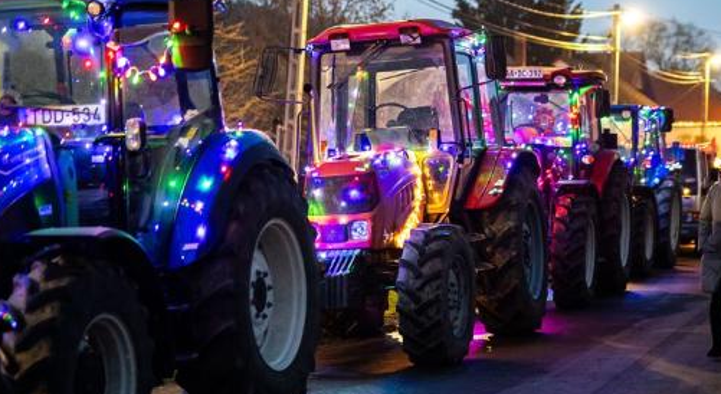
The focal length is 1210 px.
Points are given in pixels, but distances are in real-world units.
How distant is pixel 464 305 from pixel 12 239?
538 centimetres

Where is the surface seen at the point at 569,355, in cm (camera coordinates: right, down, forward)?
(189, 144, 1088)

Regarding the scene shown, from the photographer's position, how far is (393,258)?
1086cm

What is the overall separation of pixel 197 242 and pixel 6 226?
4.85 feet

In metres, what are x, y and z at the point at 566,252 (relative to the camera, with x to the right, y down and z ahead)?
(2.46, 0.66, 14.39)

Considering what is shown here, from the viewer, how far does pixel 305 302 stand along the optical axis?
8.45m

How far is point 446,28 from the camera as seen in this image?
37.1 ft

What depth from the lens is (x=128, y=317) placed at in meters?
5.96

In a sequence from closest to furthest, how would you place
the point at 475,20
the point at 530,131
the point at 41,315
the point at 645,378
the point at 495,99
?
the point at 41,315, the point at 645,378, the point at 495,99, the point at 530,131, the point at 475,20

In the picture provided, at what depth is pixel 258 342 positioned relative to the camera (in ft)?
26.1

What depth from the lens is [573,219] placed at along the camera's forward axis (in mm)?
14630

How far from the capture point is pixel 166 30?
757cm

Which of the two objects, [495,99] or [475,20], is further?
[475,20]

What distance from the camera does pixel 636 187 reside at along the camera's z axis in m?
19.6

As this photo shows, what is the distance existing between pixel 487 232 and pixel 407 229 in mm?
1059

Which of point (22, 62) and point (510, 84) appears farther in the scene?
point (510, 84)

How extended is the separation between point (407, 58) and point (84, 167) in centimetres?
514

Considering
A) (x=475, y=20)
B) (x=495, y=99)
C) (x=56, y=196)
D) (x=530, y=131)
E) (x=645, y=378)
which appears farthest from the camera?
(x=475, y=20)

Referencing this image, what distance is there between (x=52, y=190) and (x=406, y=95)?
5.73 meters

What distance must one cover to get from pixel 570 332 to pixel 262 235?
535 cm

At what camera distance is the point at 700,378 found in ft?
31.5

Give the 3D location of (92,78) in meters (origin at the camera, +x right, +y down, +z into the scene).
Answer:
(-1.54, -0.69, 7.02)

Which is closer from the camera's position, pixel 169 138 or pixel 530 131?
pixel 169 138
